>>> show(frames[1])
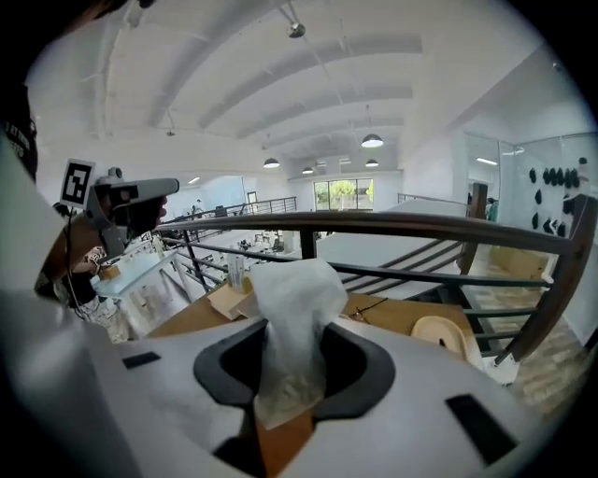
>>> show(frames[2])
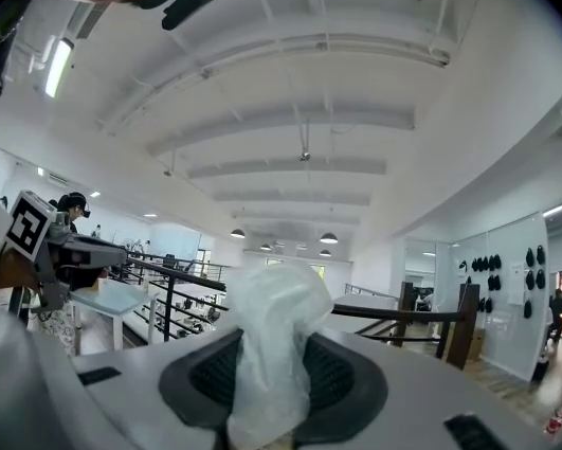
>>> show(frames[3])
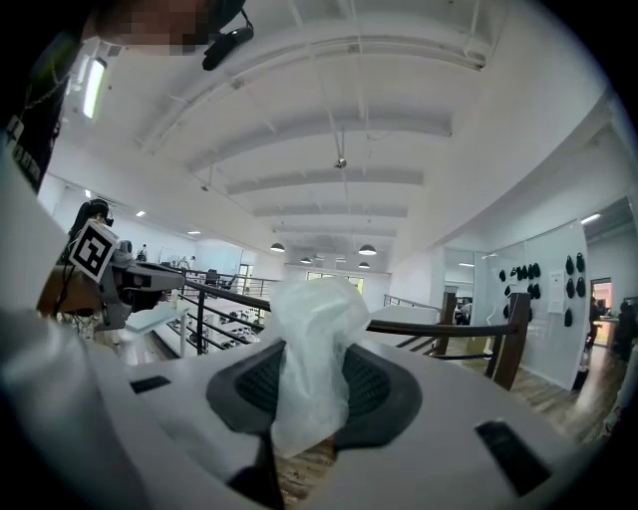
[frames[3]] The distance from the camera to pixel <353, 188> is 139.3 inches.
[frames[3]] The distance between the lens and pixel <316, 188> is 147.9 inches.
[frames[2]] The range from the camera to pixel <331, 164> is 135.5 inches.
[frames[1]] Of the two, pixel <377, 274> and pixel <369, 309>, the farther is pixel <377, 274>.
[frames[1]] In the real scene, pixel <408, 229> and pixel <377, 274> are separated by 8.4 inches, point to point.
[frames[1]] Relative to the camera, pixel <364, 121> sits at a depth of 135.1 inches.
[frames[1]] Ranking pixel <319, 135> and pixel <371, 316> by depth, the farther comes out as pixel <319, 135>.
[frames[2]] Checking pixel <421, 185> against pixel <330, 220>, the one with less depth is pixel <421, 185>.
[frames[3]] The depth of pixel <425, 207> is 107.8 inches.
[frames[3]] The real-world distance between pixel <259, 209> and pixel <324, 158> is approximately 133.1 inches.
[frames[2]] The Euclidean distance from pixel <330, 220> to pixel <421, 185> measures 160.7 inches.
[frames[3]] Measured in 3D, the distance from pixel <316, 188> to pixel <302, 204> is 43.4 inches.
